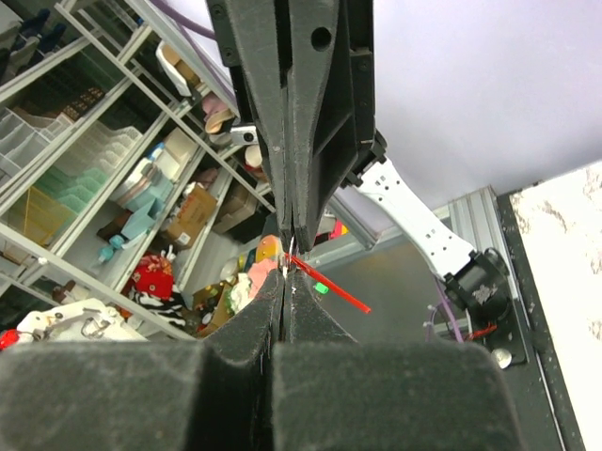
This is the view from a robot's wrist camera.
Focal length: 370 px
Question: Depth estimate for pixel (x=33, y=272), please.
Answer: I'd say 172.8cm.

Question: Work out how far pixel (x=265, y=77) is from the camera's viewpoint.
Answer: Its depth is about 14.6cm.

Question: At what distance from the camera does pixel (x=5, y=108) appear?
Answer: Its depth is about 179.0cm.

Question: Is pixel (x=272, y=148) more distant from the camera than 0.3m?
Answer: No

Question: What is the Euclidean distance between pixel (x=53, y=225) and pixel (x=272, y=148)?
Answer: Around 197.6cm.

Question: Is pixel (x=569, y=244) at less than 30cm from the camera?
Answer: No

